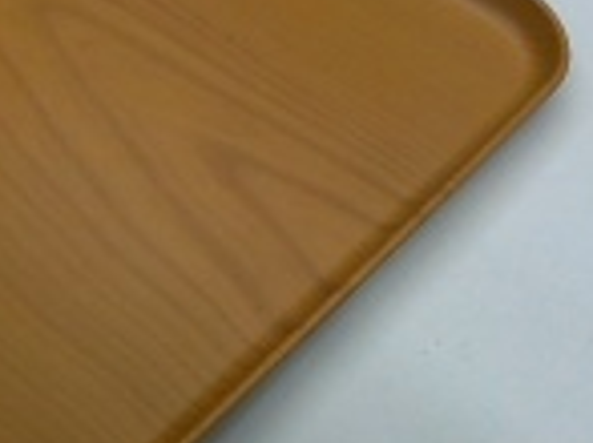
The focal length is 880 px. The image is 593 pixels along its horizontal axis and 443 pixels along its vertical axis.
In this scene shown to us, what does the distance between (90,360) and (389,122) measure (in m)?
0.118

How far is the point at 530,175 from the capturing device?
0.910 ft

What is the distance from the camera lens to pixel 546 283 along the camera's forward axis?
0.257m

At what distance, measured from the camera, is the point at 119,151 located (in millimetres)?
251

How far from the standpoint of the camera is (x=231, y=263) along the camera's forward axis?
0.238m

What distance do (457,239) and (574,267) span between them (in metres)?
0.032

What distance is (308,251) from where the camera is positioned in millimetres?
245

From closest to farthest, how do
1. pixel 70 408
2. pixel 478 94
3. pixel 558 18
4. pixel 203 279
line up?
1. pixel 70 408
2. pixel 203 279
3. pixel 478 94
4. pixel 558 18

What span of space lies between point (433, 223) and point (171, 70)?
9.1 centimetres

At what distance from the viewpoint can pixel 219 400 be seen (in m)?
0.217

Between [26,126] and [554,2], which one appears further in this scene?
[554,2]

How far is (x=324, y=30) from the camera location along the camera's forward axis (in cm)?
29.4

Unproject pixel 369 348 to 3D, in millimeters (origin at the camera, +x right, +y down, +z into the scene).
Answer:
(17, 32, 235)

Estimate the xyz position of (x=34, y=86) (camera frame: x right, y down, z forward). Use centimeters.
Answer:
(-8.1, -4.1, 25.8)

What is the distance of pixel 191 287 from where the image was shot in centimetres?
23.2

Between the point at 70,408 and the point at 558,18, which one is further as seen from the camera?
the point at 558,18

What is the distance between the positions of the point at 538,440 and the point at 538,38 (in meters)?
0.137

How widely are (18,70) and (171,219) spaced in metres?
0.072

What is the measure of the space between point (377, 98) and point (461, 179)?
41 mm

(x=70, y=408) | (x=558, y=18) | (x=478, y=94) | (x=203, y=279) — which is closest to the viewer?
(x=70, y=408)

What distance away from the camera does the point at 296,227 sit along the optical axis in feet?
0.814

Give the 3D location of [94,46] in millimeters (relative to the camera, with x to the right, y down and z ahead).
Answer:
(-65, -56, 272)
